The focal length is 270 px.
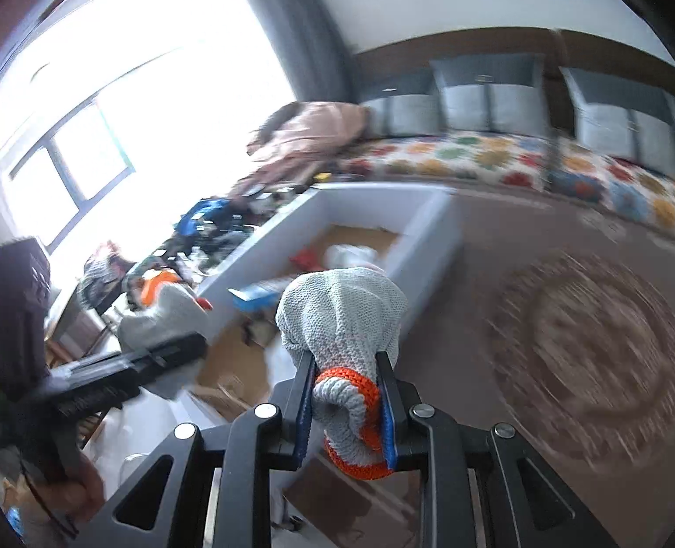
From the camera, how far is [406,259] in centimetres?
31.2

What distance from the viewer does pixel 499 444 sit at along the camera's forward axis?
5.8 centimetres

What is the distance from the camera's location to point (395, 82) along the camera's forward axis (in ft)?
4.067

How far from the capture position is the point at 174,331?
0.160 m

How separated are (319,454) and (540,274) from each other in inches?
15.41

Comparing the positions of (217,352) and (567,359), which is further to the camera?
(217,352)

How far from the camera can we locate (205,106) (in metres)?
2.167

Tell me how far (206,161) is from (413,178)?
268.3 cm

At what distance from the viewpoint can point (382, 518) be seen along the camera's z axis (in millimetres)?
180

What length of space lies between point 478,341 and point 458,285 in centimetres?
10.3

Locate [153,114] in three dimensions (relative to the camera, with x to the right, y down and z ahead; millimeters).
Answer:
(-1922, -1715, 1955)

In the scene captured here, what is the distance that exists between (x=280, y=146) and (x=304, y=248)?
94.3cm

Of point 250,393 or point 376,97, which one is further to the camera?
point 376,97

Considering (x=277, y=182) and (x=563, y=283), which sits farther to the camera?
(x=277, y=182)

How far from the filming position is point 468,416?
231mm

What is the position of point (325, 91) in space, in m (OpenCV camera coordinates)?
(-0.086, -1.250, 1.529)

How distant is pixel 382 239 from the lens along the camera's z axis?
0.515 m

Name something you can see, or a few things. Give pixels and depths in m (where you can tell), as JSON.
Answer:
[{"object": "round-patterned brown rug", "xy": [592, 340]}, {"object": "orange ribbed cuff", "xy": [360, 454], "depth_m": 0.102}]
